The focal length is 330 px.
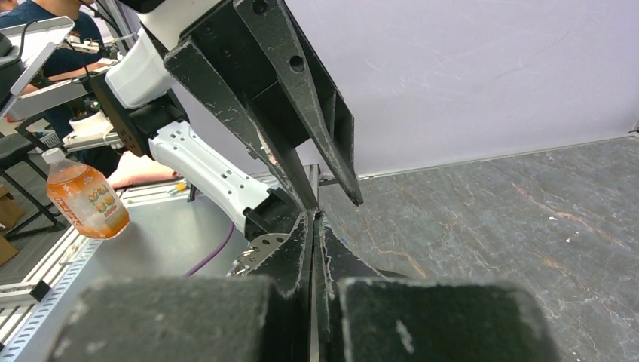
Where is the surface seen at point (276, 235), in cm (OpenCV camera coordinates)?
(-5.1, 6.7, 41.0)

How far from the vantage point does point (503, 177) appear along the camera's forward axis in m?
0.612

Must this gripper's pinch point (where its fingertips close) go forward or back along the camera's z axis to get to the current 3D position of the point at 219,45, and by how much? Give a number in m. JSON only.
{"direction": "forward", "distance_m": 0.028}

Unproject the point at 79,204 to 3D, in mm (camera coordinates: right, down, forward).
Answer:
(-458, 43, 620)

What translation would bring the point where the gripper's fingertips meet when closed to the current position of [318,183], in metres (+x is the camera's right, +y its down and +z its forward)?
(0.003, -0.013, 0.572)

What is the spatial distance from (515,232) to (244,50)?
50.0 cm

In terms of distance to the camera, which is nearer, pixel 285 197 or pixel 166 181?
pixel 285 197

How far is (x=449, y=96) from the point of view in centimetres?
67.4

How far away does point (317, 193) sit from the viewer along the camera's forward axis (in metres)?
0.683

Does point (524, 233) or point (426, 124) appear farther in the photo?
point (426, 124)

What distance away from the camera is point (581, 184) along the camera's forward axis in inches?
22.03

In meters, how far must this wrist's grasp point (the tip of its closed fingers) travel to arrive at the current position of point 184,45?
0.111

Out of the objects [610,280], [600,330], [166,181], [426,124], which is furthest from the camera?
[166,181]

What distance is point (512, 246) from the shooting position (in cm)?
48.6

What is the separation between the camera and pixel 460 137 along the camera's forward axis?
28.71 inches

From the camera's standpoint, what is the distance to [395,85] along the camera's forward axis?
66.3 cm

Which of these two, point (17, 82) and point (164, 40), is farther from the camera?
point (17, 82)

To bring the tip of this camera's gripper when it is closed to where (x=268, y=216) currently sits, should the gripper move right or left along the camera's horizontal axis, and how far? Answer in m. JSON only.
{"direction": "left", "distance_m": 0.063}

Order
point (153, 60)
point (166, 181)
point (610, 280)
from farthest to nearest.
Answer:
1. point (166, 181)
2. point (610, 280)
3. point (153, 60)

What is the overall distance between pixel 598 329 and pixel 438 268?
185 mm

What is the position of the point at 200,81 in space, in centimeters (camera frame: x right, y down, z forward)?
(-6.3, -5.4, 17.4)

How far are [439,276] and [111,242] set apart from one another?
64.1cm

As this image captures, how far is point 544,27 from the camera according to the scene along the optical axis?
592 millimetres

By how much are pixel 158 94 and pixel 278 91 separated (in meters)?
0.288

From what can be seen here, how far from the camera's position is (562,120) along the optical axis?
699 mm

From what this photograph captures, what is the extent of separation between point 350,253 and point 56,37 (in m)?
0.503

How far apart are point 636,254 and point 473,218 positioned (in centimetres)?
20.4
